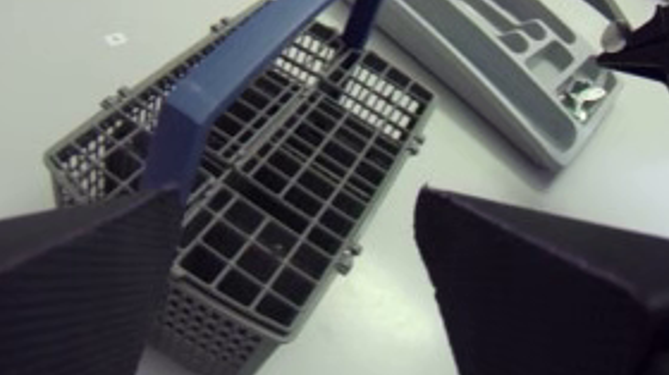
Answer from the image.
The spot at pixel (321,8) and the basket at (252,177): distance? Give it in cm. Round it.
10
Which has the larger distance to the camera, the spot at pixel (17,271) or the basket at (252,177)?
basket at (252,177)
Would the spot at pixel (321,8) be farther from the viewpoint than the spot at pixel (445,111)? Reply YES or NO.
NO
What is the distance between the camera and the spot at pixel (60,51)? Give it in cm. Round it.
43
The spot at pixel (8,201) farther than the spot at pixel (218,237) by? Give it in cm. Round it.
8
What's the camera's distance to the spot at pixel (596,130)? Give it in cm. Round it.
64
